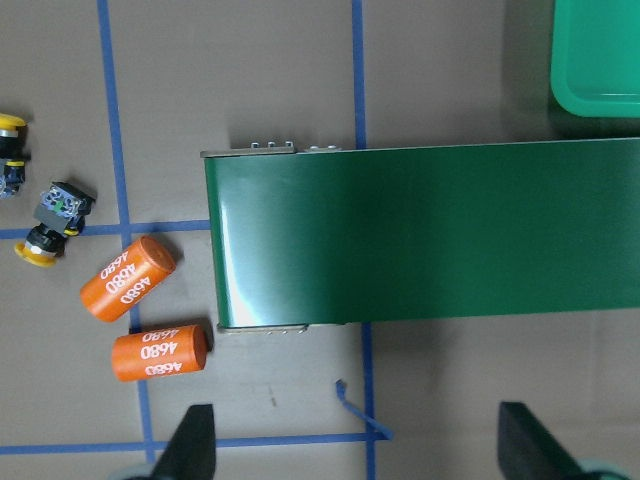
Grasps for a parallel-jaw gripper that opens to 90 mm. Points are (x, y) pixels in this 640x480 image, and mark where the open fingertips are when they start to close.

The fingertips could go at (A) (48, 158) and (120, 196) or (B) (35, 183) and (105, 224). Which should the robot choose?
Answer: B

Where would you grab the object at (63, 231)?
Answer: [[32, 208], [86, 245]]

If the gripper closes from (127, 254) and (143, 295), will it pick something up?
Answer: No

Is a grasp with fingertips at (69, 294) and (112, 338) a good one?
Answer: No

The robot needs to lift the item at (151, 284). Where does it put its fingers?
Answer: [[109, 252], [155, 302]]

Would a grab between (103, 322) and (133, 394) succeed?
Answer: No

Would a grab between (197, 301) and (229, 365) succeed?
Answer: No

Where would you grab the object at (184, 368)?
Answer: [[162, 385], [167, 308]]

